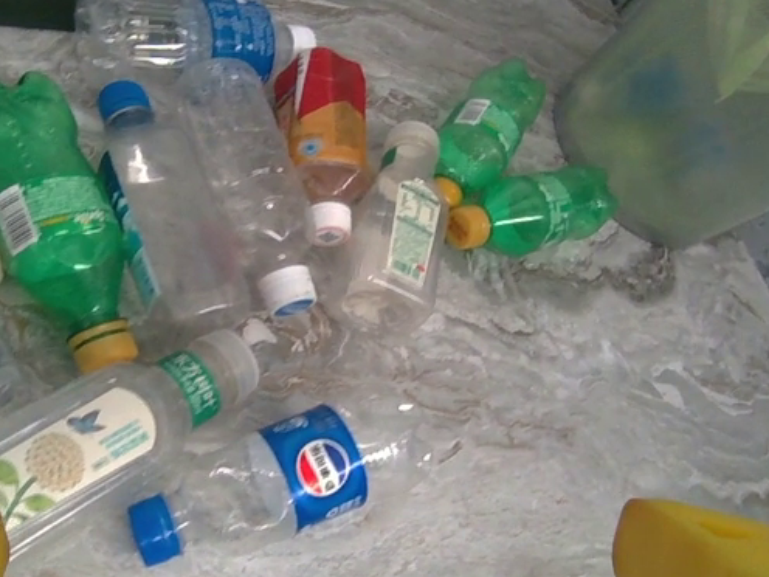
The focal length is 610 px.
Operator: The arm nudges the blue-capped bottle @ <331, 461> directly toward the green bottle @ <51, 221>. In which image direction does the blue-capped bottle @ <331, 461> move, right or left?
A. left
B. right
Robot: A. left
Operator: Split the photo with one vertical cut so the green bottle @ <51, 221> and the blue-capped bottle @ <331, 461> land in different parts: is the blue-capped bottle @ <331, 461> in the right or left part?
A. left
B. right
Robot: B. right
